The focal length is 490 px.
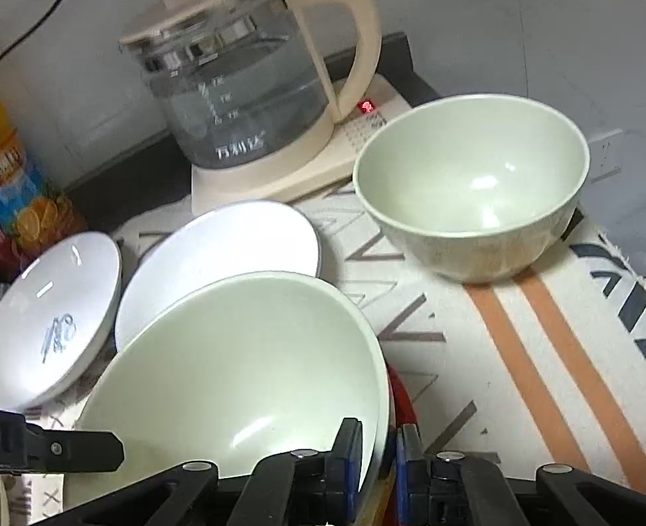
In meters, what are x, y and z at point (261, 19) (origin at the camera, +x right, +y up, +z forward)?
(-0.051, 0.188, 0.350)

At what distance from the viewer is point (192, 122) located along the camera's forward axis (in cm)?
38.7

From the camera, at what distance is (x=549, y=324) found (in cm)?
27.9

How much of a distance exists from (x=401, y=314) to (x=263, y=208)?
5.90 inches

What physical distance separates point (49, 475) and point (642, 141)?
98.2cm

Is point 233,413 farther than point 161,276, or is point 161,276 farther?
point 161,276

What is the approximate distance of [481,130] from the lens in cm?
34.6

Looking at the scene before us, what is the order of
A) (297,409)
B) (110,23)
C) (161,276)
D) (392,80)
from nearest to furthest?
(297,409) → (161,276) → (110,23) → (392,80)

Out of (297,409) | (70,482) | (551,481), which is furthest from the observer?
(297,409)

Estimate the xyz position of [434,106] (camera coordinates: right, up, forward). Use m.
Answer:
(0.080, 0.117, 0.350)

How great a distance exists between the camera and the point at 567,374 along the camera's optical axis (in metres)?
0.26

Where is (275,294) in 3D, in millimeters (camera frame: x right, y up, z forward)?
(-19, -12, 198)

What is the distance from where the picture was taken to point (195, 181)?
19.01 inches

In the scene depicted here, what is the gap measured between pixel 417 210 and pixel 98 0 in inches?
15.73

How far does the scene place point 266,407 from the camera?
0.697 feet

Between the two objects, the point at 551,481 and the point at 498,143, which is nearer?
the point at 551,481

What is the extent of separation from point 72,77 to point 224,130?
24.6cm

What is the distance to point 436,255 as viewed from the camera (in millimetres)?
278

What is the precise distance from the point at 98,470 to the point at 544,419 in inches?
8.88

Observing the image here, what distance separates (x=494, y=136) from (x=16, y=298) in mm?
492

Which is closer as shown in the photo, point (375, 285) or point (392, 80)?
point (375, 285)

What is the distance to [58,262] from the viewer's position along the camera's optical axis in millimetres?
478

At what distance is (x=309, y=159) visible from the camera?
43.3cm
